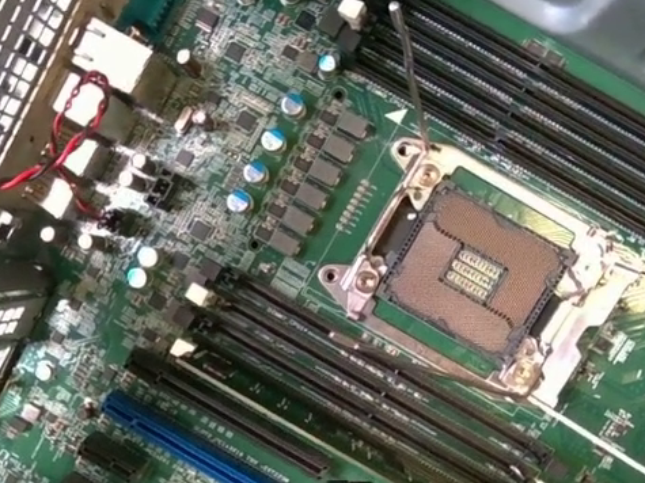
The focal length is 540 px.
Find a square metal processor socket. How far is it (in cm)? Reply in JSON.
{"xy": [471, 272], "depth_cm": 20.7}
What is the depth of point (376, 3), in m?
0.190
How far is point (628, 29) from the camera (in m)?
0.177
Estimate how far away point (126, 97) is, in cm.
18.9
